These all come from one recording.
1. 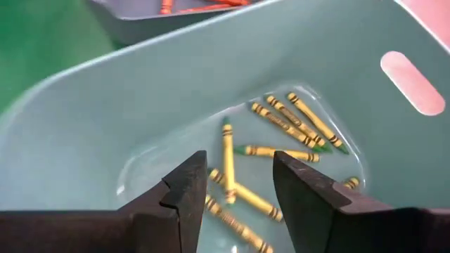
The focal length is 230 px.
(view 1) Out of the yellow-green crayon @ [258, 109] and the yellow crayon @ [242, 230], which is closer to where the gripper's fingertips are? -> The yellow crayon
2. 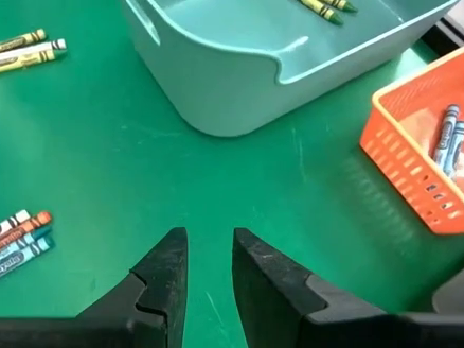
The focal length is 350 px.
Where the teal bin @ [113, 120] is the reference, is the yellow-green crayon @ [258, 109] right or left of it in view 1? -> Right
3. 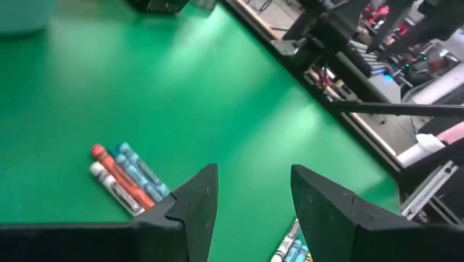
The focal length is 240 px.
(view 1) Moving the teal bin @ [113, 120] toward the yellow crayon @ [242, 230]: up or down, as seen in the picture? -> Down
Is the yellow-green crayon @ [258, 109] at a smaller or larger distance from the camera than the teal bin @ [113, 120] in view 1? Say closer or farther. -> Farther
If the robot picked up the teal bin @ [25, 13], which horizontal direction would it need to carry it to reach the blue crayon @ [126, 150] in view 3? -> Right
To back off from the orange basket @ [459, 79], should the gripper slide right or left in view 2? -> Left
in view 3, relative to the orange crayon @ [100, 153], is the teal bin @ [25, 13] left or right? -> Left
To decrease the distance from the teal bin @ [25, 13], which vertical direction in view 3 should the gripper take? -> Up
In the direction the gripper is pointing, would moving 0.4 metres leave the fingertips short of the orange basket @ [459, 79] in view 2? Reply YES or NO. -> NO
